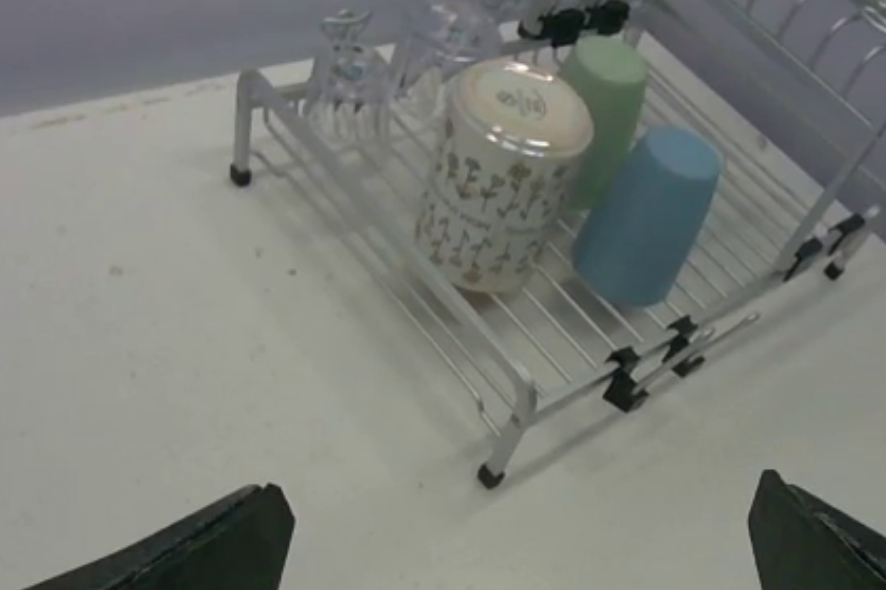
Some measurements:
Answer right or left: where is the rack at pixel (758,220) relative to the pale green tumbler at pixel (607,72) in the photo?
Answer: Right.
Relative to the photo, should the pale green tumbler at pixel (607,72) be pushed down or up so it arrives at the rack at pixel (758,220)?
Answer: Down.
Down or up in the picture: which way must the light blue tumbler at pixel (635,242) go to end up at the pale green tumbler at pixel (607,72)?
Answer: Up.
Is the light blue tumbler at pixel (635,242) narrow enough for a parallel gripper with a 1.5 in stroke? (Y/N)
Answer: N.
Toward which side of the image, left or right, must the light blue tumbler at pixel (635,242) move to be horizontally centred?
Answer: Left.
